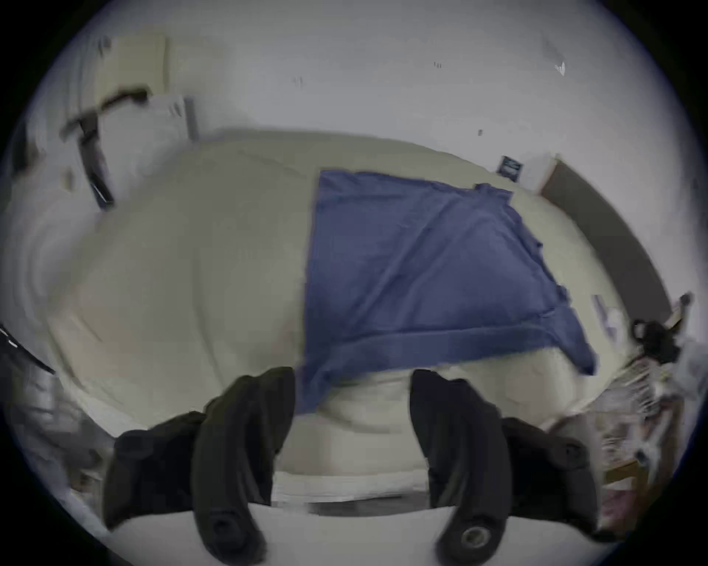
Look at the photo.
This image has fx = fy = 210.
Q: How far away from the viewer does the spot at <212, 223> sit (inches)?
A: Approximately 11.6 inches.
Q: How far away from the viewer does the spot at <341, 360> sit (inches)?
A: Approximately 7.8 inches.
Q: How far away from the viewer does the spot at <254, 342> sit (inches)?
A: Approximately 7.8 inches.
Q: How far away from the viewer does the spot at <341, 228> sit (inches)?
A: Approximately 12.7 inches.
Q: How far away from the viewer does the spot at <372, 124> sit (inches)?
A: Approximately 33.0 inches.
Q: How far away from the viewer does the spot at <313, 419> sit (inches)?
A: Approximately 6.5 inches.
Q: Please report the distance between the lens and the spot at <460, 144>. [inches]
A: 34.6 inches or so.
